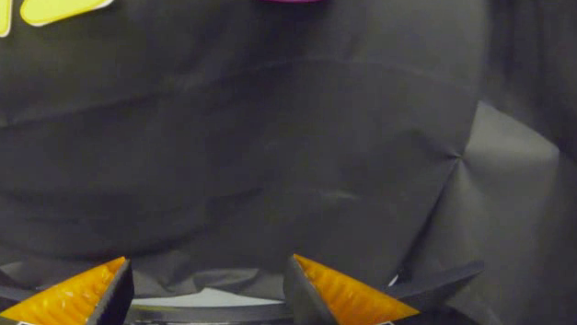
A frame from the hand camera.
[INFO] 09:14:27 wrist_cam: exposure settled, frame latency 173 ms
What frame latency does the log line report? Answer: 173 ms
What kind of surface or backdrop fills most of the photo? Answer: Dark, creased sheet
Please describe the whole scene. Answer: A dark, wrinkled sheet takes up most of the view, with a lighter grey patch on the right. Two gripper fingers with orange pads reach in from the bottom, and parts of yellow and purple items show along the top edge.
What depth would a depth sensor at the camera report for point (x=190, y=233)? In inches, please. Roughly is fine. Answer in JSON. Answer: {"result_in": 27}
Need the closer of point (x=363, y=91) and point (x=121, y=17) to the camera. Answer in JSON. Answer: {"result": "point (x=121, y=17)"}
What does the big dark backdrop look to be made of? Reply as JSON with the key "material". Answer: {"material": "fabric"}
